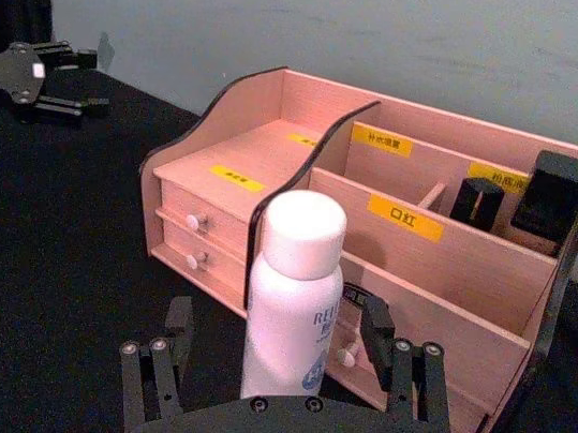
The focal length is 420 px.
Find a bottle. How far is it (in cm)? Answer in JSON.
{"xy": [297, 282], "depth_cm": 18.2}
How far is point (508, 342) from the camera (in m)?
0.20
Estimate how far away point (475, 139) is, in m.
0.34
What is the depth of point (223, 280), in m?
0.33
